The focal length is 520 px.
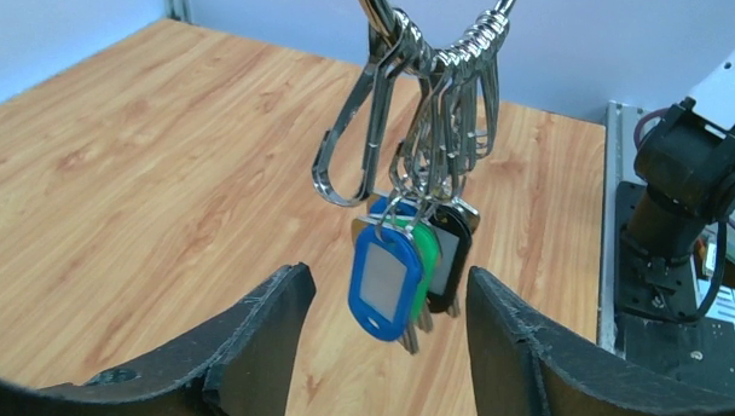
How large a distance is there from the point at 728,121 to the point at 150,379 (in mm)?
467

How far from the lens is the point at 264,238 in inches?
19.66

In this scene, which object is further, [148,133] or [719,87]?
[148,133]

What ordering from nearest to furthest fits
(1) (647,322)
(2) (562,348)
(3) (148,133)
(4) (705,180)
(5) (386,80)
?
(2) (562,348), (5) (386,80), (4) (705,180), (1) (647,322), (3) (148,133)

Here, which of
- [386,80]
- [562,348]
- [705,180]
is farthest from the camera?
[705,180]

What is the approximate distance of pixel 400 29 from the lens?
0.099m

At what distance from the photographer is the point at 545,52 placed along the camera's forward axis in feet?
2.442

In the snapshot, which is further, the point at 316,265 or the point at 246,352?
the point at 316,265

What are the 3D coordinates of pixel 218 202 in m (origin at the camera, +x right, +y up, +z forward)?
(-0.150, 0.005, 0.534)

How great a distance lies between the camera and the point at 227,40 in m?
0.820

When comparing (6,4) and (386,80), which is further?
(6,4)

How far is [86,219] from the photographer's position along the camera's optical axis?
0.503 metres

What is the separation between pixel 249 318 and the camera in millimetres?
102

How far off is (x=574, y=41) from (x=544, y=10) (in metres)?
0.061

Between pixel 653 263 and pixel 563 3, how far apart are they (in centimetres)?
39.0

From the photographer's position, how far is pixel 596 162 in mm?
638

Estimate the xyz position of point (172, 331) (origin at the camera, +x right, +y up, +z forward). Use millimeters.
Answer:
(-153, -98, 414)

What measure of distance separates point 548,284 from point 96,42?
707 millimetres

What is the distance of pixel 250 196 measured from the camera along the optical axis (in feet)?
1.783

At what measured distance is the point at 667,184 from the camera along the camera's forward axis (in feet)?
1.425

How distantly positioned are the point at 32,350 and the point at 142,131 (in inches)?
11.76

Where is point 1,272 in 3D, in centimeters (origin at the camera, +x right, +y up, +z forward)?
(-30.8, -5.5, 44.7)

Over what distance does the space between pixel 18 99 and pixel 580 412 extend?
760 mm
